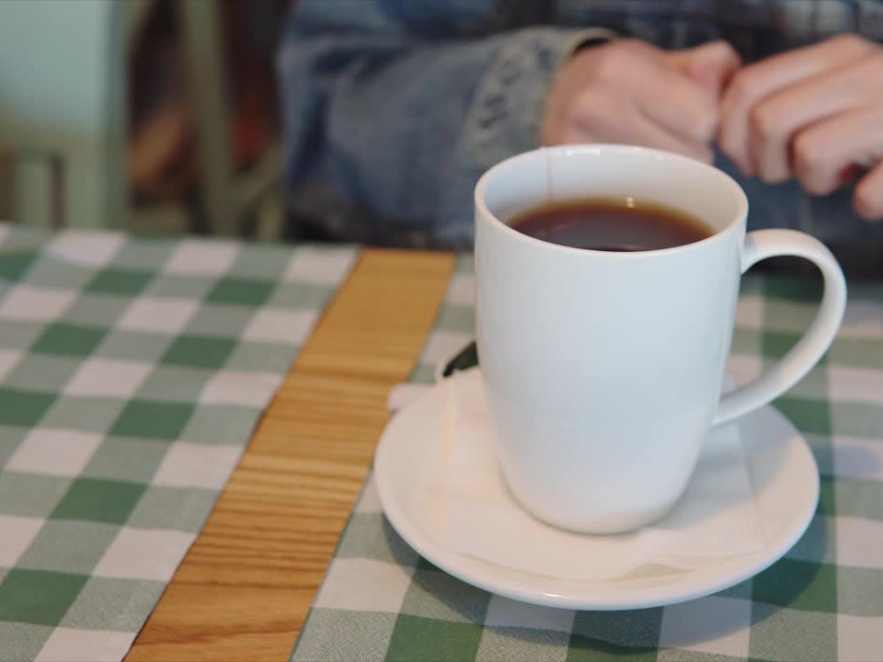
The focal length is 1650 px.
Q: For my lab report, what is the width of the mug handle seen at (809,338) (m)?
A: 0.038
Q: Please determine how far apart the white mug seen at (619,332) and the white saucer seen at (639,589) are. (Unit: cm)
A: 8.0
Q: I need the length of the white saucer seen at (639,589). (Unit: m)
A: 0.142
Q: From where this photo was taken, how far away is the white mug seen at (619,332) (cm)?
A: 50.6
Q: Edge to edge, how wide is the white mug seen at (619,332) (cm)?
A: 10.8
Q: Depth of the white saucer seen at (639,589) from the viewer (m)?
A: 0.512
